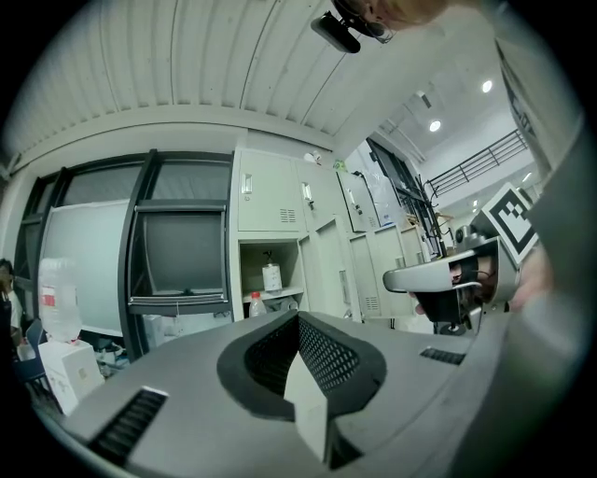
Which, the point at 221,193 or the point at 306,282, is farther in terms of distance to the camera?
the point at 221,193

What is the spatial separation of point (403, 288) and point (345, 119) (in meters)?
2.029

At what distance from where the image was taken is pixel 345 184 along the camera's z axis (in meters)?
0.823

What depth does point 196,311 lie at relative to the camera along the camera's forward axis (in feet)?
2.771

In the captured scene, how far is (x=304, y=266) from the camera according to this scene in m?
0.556

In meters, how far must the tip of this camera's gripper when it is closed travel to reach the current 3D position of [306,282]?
0.450

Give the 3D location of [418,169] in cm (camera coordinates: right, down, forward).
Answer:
(492.5, -287.8, 442.3)

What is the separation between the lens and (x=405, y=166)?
4.470 metres

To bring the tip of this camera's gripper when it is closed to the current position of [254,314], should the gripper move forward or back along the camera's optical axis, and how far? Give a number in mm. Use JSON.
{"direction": "forward", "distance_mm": 321}

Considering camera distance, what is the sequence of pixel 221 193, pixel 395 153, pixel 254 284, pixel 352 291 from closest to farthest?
pixel 352 291 < pixel 254 284 < pixel 221 193 < pixel 395 153

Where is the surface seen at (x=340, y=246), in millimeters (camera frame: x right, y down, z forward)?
(113, 22, 376)

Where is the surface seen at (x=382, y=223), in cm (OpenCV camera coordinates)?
(61.2, -11.3, 93.4)

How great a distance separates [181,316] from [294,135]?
6.793ft

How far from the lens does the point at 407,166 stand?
4.531m

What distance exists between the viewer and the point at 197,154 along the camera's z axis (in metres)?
1.206

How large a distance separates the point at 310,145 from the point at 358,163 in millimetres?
987

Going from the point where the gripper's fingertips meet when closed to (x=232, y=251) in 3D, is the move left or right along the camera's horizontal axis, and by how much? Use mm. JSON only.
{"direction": "left", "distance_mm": 236}

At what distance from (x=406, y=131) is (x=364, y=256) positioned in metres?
5.420

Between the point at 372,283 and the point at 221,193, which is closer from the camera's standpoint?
the point at 372,283

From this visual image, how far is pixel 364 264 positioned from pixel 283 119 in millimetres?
1704

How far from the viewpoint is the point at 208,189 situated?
4.128 ft

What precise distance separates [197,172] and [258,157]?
114.5 cm

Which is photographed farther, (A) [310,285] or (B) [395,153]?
(B) [395,153]

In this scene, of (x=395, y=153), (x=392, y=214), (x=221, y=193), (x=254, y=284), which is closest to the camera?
(x=254, y=284)

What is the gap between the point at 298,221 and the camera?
60.9 centimetres

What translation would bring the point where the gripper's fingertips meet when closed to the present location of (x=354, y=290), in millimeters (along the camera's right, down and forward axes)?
(127, 74, 211)

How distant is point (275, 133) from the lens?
1.329 meters
